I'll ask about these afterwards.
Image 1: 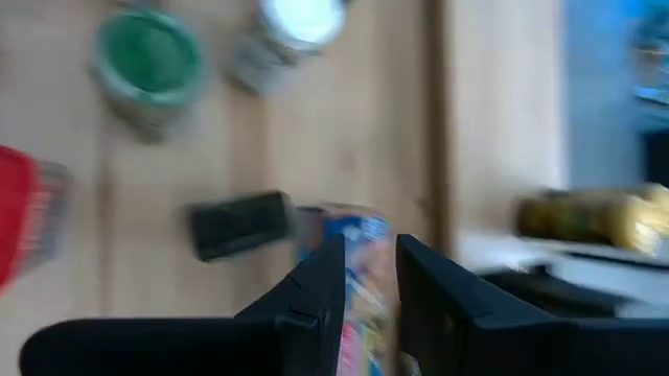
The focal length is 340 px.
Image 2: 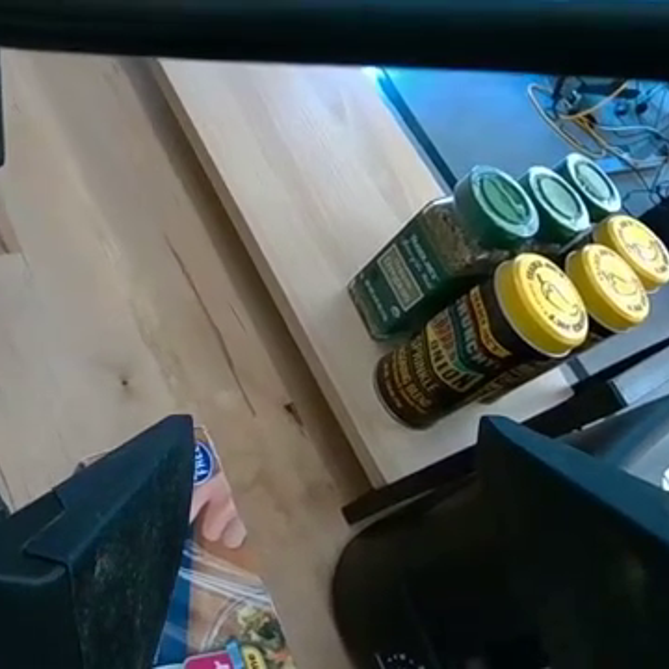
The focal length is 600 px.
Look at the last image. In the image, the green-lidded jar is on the right.
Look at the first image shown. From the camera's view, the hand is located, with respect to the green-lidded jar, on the right.
